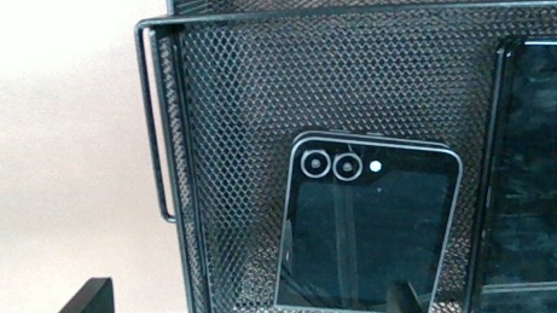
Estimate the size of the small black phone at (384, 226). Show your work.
Physical size ≈ 7.3 cm
Edges: (286, 216), (447, 233)
Size in pixels = √((447 - 286)² + (233 - 216)²) = 162 px
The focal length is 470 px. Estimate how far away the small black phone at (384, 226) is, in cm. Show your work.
Distance from the camera = focal length × physical size / size in pixels = 470 × 7.3 / 162 = 21.2 cm
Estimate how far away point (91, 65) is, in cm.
32.6
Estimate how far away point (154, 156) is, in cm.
20.5
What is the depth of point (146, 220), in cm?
36.1
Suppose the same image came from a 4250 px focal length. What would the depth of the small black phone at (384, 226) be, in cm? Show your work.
Distance from the camera = focal length × physical size / size in pixels = 4250 × 7.3 / 162 = 191.5 cm
